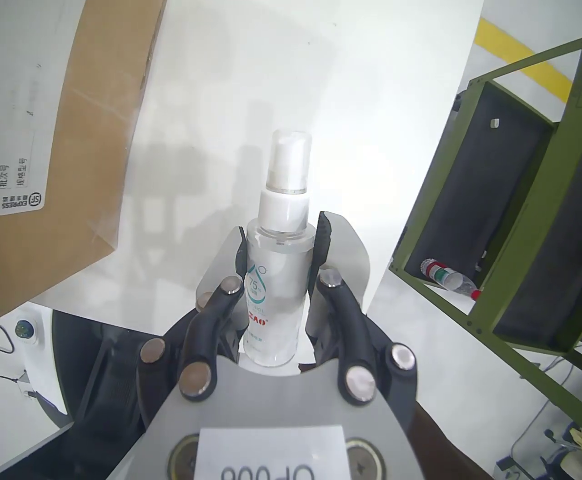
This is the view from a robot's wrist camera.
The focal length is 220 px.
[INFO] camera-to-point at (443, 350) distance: 40 inches
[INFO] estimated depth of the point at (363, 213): 7 inches
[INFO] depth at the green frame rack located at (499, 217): 29 inches
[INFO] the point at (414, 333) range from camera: 39 inches
